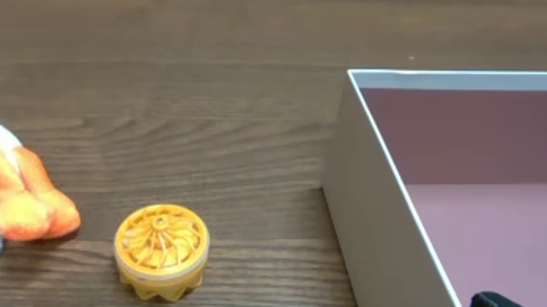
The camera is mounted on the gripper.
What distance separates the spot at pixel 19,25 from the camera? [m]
Roughly 0.491 metres
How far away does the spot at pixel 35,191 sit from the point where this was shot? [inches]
Roughly 10.7 inches
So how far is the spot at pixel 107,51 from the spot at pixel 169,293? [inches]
Roughly 11.2 inches
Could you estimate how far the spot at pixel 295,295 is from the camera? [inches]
Roughly 11.3 inches
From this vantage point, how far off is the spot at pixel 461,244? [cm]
Roughly 33.0 centimetres
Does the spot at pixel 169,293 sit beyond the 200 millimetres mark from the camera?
Yes
